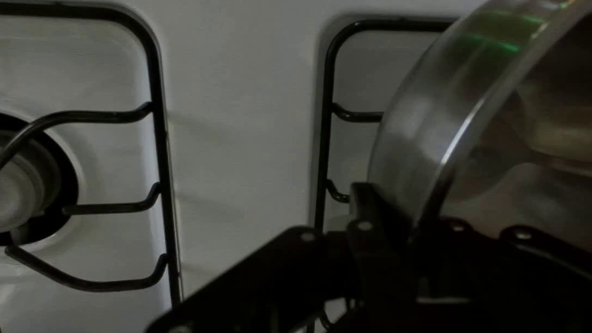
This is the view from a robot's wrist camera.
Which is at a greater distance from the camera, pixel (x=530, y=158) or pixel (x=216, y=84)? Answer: pixel (x=216, y=84)
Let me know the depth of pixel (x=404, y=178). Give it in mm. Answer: 132 mm
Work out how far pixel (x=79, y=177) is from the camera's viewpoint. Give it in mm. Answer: 287 mm
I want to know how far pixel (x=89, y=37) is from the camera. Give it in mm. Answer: 245 mm
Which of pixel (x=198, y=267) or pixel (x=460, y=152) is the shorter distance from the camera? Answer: pixel (x=460, y=152)
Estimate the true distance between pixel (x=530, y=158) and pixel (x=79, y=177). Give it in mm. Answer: 290 mm
